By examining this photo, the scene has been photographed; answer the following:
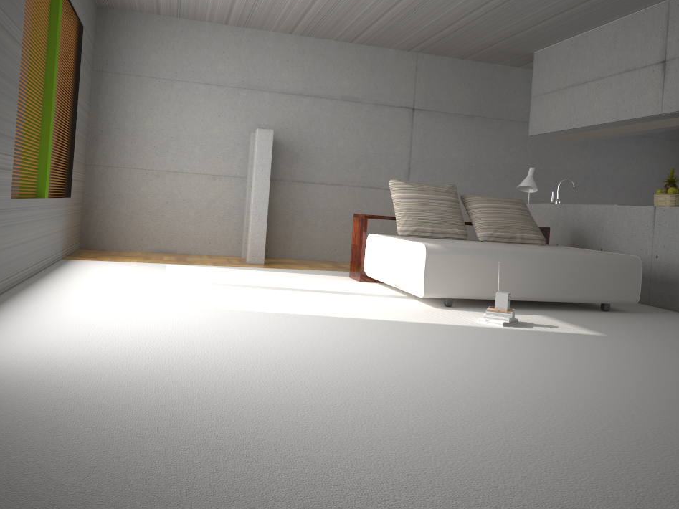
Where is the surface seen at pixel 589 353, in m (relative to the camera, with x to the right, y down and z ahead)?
(1.50, 0.59, 3.84)

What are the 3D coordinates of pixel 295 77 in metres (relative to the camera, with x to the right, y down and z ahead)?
(-0.62, -2.49, 8.74)

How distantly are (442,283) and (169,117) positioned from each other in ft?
16.0

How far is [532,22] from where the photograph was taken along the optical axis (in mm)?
7353

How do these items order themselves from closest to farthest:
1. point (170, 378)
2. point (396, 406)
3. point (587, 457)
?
point (587, 457)
point (396, 406)
point (170, 378)

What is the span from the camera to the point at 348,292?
19.1ft

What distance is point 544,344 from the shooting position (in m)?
4.03

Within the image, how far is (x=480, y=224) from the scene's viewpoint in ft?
22.0

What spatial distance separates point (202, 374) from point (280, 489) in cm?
115

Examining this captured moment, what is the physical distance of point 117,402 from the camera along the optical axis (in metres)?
2.37

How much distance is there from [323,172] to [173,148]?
2.08 meters

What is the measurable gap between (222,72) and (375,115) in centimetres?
224

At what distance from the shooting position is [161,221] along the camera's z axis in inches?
333

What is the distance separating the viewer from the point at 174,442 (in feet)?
6.67

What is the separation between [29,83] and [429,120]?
576 centimetres

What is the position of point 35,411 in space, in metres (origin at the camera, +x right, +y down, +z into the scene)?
(-1.03, 0.53, 2.22)

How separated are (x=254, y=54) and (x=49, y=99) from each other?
3563 millimetres

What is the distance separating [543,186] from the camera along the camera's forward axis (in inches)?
390

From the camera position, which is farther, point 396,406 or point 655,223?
point 655,223

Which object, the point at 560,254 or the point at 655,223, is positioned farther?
the point at 655,223

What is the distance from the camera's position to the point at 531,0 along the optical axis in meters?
6.60

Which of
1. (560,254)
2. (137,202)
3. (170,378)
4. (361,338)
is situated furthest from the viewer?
(137,202)

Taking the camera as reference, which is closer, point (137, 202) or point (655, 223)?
point (655, 223)
